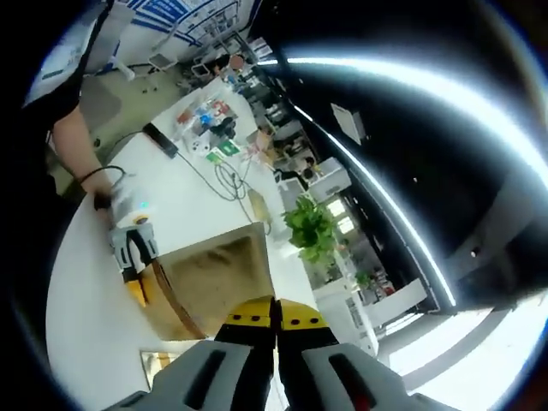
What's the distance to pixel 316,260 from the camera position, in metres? 0.878 metres
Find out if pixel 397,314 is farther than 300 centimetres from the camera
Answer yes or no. yes
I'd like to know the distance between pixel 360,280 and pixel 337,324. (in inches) 112.4 inches
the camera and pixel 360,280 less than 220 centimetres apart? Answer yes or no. no
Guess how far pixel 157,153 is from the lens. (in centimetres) 46.4 centimetres
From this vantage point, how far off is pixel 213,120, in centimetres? 82.6 centimetres
